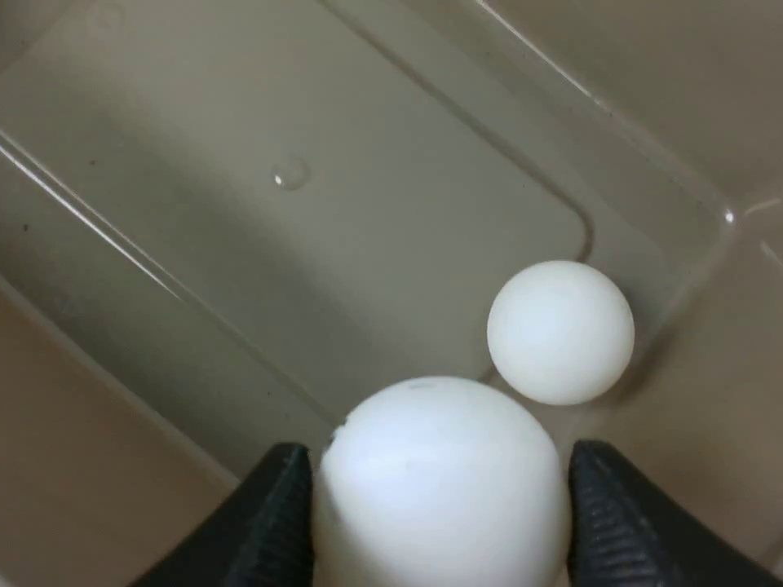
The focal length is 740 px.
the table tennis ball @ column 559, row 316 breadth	3.8 centimetres
